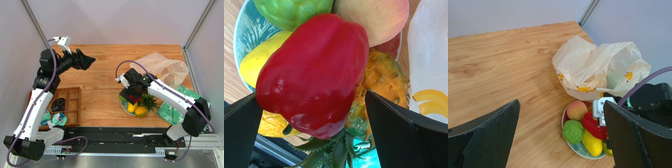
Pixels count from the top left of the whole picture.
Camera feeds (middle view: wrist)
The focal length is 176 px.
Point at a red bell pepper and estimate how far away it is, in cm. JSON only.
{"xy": [314, 66], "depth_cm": 11.3}
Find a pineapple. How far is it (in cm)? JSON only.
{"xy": [382, 78], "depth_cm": 17.4}
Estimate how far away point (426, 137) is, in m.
0.067
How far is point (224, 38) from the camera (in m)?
0.224
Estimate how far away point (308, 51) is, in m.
0.116
